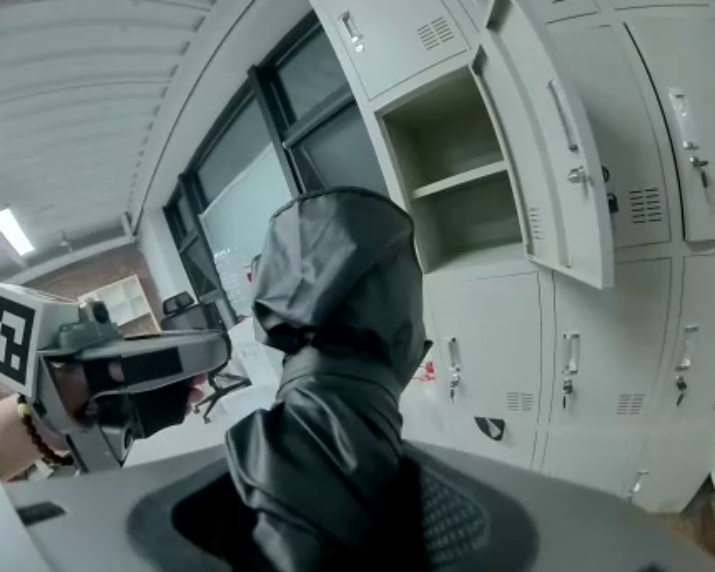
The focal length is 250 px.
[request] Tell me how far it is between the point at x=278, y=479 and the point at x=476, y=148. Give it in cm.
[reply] Somewhere around 101.9 cm.
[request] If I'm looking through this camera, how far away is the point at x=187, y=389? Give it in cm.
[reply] The depth is 17.4 cm.
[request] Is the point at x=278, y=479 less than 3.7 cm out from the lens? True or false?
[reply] false
